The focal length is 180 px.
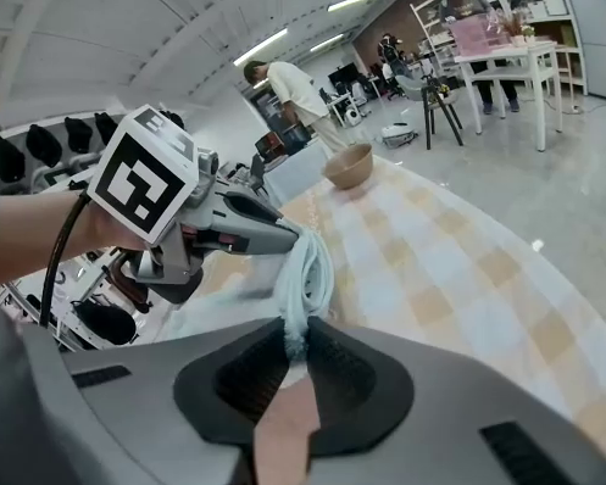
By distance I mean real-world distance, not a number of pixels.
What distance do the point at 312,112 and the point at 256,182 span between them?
4.909ft

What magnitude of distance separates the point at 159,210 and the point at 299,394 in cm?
19.1

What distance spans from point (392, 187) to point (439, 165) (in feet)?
5.385

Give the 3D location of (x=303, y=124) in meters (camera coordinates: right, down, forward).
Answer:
(0.003, -1.124, 1.553)

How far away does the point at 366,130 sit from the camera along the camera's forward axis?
3.148m

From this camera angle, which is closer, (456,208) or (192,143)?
(192,143)

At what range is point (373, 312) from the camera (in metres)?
0.166

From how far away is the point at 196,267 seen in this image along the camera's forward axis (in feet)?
0.599

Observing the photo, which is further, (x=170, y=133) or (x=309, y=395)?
(x=309, y=395)

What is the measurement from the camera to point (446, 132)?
1587 millimetres

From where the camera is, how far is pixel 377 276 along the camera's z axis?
19.1 centimetres

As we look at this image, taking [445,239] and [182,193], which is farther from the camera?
[445,239]

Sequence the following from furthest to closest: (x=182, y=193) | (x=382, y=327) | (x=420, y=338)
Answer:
1. (x=382, y=327)
2. (x=420, y=338)
3. (x=182, y=193)

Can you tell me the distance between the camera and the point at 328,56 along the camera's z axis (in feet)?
13.038

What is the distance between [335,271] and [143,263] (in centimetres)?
23.1

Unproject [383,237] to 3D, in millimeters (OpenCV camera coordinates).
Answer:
(102, -6, 222)

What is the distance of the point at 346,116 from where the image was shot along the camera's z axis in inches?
154.78

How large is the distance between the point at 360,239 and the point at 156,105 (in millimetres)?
4026

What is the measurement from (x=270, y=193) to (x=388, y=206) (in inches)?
62.60

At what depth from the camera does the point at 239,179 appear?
2442 mm

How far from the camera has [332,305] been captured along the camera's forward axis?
0.654 feet

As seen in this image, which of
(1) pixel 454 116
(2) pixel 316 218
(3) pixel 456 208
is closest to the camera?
(3) pixel 456 208

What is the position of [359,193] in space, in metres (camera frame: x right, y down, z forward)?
(0.103, -0.090, 0.321)
